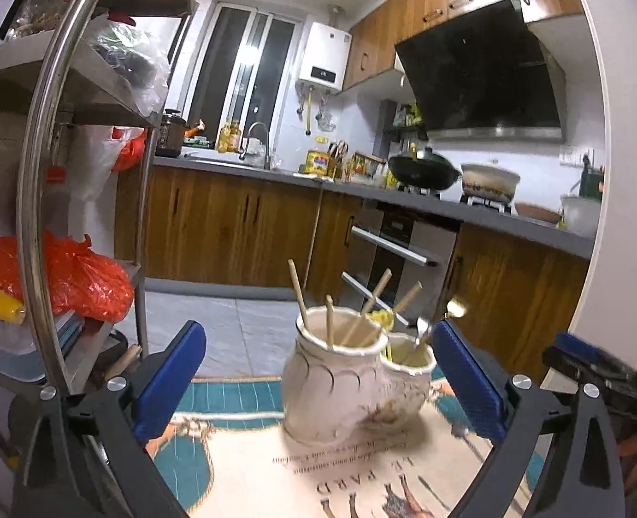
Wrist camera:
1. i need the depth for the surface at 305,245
174 cm
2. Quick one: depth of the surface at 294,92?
192 cm
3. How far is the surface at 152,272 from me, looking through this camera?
144 cm
